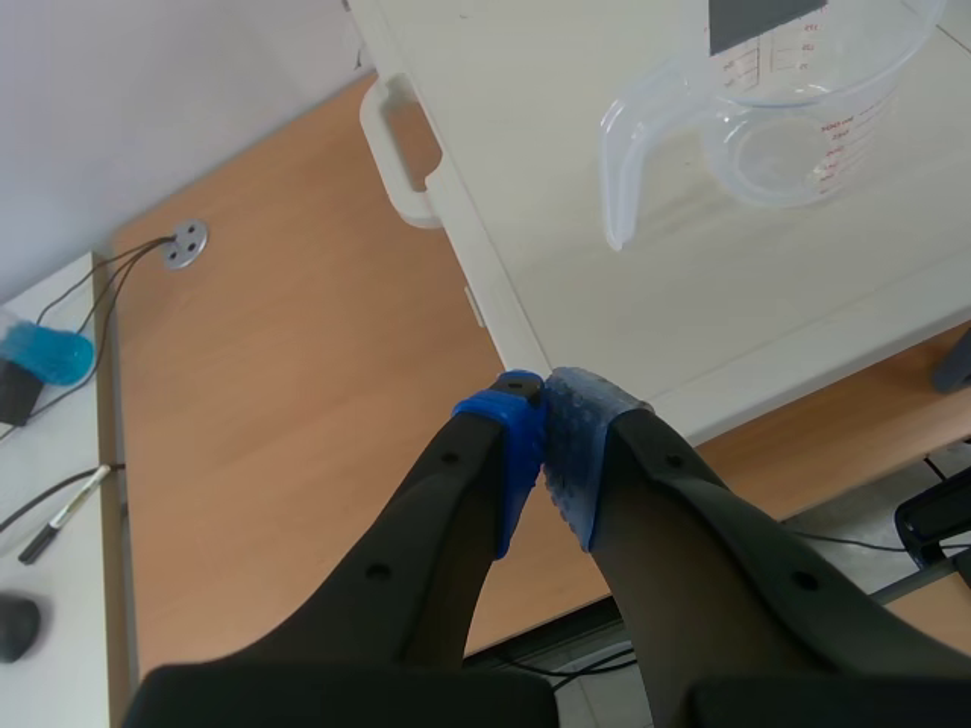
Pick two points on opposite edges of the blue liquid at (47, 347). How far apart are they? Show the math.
Physical span ≈ 6.0 cm
Opposite edges: (41, 378), (51, 329)
Apparent span = √((51 − 41)² + (378 − 329)²) = 50 px
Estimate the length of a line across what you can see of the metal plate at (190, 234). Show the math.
Physical span ≈ 7.5 cm
Opposite edges: (167, 267), (202, 221)
Apparent span = √((202 − 167)² + (267 − 221)²) = 58 px
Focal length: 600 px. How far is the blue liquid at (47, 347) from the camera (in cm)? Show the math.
Distance = focal length × physical span / apparent span = 600 × 6.0 / 50 = 72.0 cm
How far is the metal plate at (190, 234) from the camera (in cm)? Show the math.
Distance = focal length × physical span / apparent span = 600 × 7.5 / 58 = 77.6 cm
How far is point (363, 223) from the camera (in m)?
0.678
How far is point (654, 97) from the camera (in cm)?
24.8
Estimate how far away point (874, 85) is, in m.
0.214
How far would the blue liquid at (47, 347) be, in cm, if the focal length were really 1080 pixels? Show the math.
Distance = focal length × physical span / apparent span = 1080 × 6.0 / 50 = 129.6 cm
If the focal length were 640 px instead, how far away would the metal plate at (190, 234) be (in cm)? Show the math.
Distance = focal length × physical span / apparent span = 640 × 7.5 / 58 = 82.8 cm
